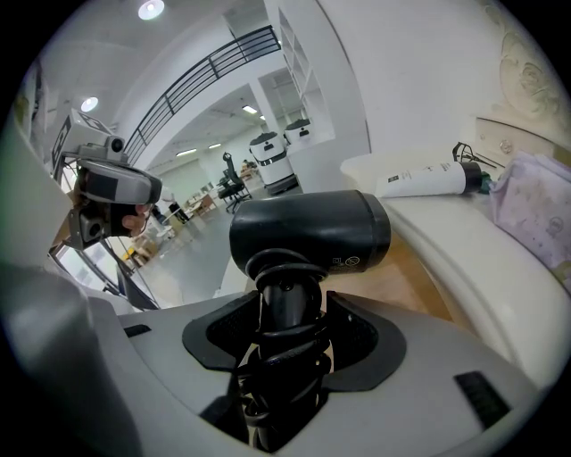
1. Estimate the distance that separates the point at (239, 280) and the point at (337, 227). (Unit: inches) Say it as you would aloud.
six inches
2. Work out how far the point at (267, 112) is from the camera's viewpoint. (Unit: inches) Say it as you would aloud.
ninety-five inches
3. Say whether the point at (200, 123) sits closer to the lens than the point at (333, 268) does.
no
